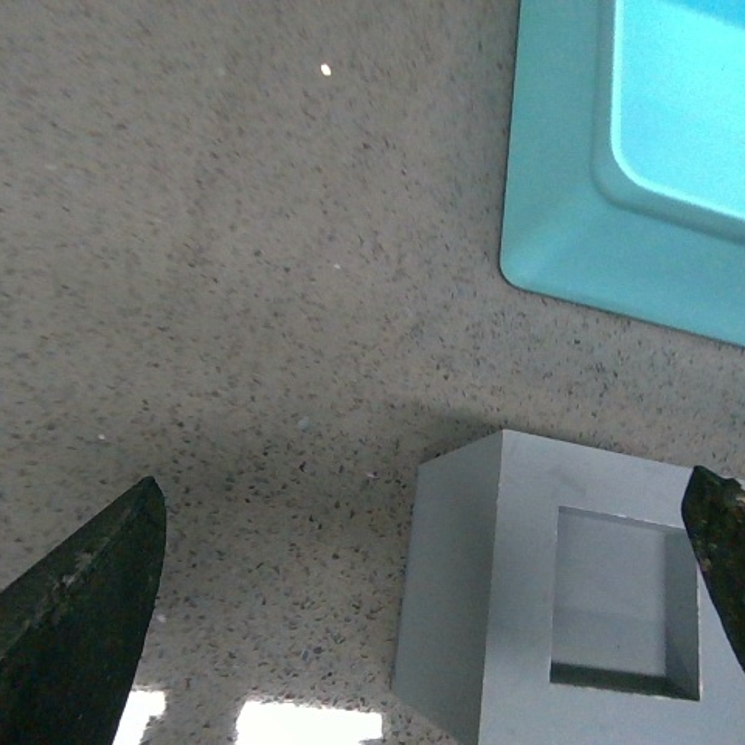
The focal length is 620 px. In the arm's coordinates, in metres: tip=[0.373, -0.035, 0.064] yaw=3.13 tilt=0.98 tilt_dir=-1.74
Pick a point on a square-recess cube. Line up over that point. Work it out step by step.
Square-recess cube: at (592, 613)
Going straight down, the gripper lands at: (284, 595)
Error right in the picture ~ 0.089 m
Error up in the picture ~ -0.009 m
Picture right, in the arm's axes = (cos(yaw), sin(yaw)) = (cos(3.13), sin(3.13)) = (-1.000, 0.012)
Picture up, in the arm's axes = (-sin(yaw), cos(yaw)) = (-0.012, -1.000)
Move = error right * picture right + error up * picture up = 0.089 * (-1.000, 0.012) + (-0.009) * (-0.012, -1.000) = (-0.089, 0.010) m
New position = tip + move = (0.373, -0.035) + (-0.089, 0.010) = (0.284, -0.025) m
Distance to move = sqrt((-0.089)**2 + 0.010**2) = 0.090 m
Lined up before the move (within 0.02 m)? 0.090 >= 0.02, so no
